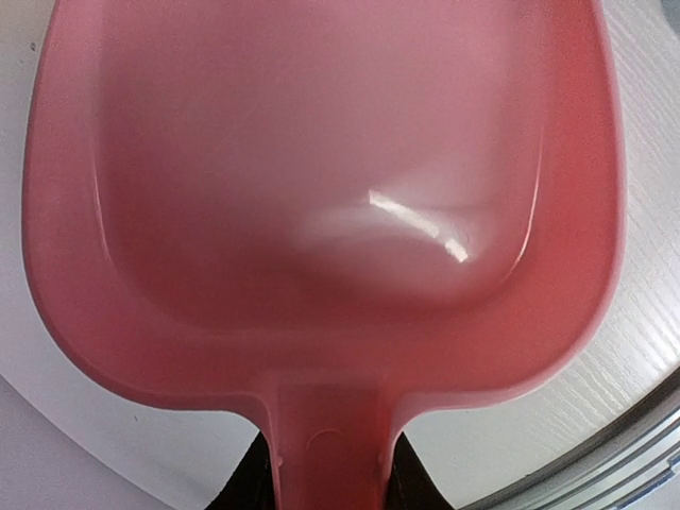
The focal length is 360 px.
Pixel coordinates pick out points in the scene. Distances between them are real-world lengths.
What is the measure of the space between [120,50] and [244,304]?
0.090 metres

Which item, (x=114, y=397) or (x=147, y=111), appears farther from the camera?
(x=114, y=397)

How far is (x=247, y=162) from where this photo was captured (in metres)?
0.095

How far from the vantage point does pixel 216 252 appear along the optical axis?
0.105m

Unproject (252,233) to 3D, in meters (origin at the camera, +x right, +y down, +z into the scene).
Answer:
(-0.022, -0.004, 0.102)

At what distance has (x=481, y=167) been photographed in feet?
0.300

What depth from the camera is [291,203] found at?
0.322ft

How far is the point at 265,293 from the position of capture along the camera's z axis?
0.353 feet

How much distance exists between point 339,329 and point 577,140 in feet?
0.304

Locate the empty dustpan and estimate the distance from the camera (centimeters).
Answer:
(329, 191), 9.6 centimeters

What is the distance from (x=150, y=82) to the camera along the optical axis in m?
0.089

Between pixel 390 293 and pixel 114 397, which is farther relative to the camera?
pixel 114 397

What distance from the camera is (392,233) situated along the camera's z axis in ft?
0.324

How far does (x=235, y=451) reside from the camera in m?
0.193

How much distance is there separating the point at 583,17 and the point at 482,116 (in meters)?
0.048

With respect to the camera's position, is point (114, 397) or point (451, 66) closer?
point (451, 66)

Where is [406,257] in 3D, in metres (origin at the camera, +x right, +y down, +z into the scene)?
(0.022, 0.003, 0.100)
